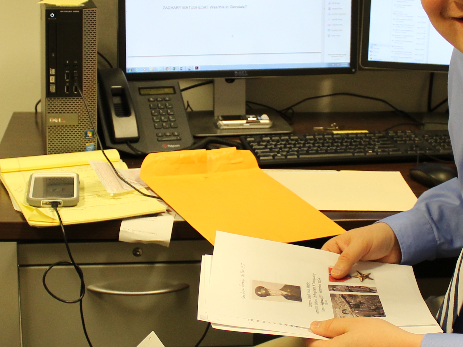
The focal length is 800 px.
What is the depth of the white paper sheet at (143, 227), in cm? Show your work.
Opposite edges: (120, 225), (172, 230)
Actual size parallel to the image plane: about 8.1 cm
Size in the image = sqrt((172 - 120)^2 + (230 - 225)^2) = 52 px
Distance = focal length * actual size / size in the image = 800 * 8.1 / 52 = 124.6 cm
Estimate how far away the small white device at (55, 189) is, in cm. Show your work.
Opposite edges: (27, 189), (79, 189)
Actual size parallel to the image plane: about 8.5 cm
Size in the image = 79 - 27 = 52 px
Distance = focal length * actual size / size in the image = 800 * 8.5 / 52 = 130.8 cm
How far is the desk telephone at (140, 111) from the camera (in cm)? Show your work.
Opposite edges: (99, 111), (186, 111)
Actual size parallel to the image plane: about 17.6 cm
Size in the image = 186 - 99 = 87 px
Distance = focal length * actual size / size in the image = 800 * 17.6 / 87 = 161.8 cm
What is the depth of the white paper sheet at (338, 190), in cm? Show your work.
Opposite edges: (260, 170), (416, 199)
Actual size parallel to the image plane: about 28.3 cm
Size in the image = sqrt((416 - 260)^2 + (199 - 170)^2) = 159 px
Distance = focal length * actual size / size in the image = 800 * 28.3 / 159 = 142.4 cm
